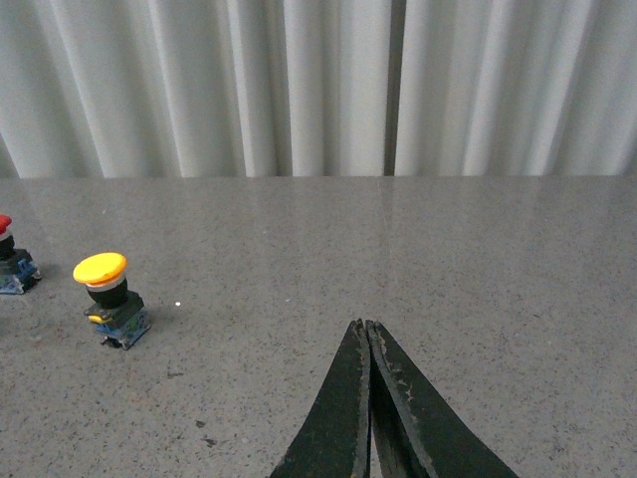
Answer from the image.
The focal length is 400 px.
What's the depth to the point at (92, 198) (inches)? A rough figure will do. 24 inches.
quick q: the point at (573, 344) farther from cam than the point at (346, 48)? Write 1 for yes and 0 for no. 0
does the camera sit more than 20 inches from the point at (207, 110)
Write 1 for yes and 0 for no. 1
What depth does the camera see the point at (432, 119) at (inches)? A rough figure will do. 26 inches.
depth from camera for the point at (546, 168)
Answer in inches. A rough figure will do. 27 inches.
